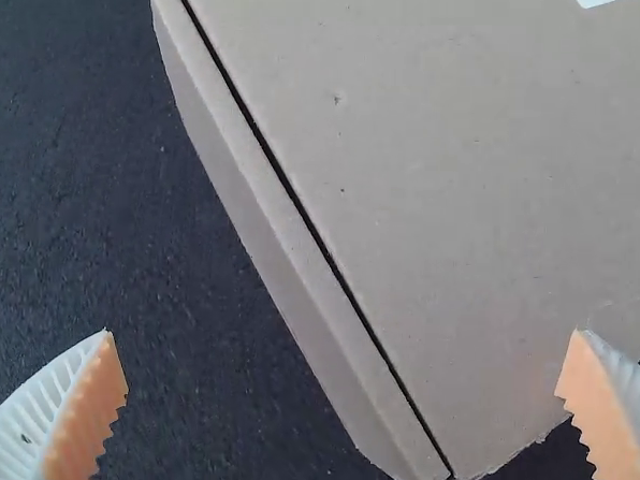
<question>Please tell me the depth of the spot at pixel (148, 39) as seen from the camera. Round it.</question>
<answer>The camera is 0.22 m from the spot at pixel (148, 39).</answer>
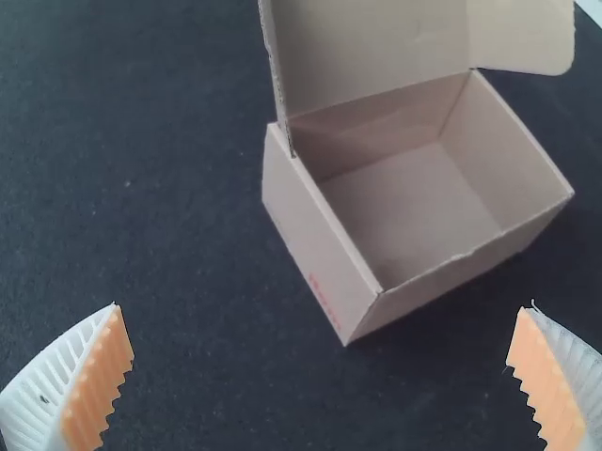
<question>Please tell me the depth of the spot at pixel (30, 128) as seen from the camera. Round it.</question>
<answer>The camera is 0.39 m from the spot at pixel (30, 128).</answer>
